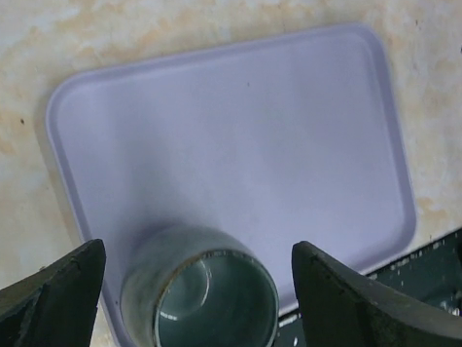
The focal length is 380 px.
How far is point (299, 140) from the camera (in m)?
0.332
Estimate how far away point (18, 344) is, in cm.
8.1
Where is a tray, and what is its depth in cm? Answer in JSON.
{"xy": [266, 140], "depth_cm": 32.1}
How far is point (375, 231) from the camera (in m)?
0.366
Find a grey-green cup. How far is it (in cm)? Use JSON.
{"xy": [198, 299], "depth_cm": 29.1}
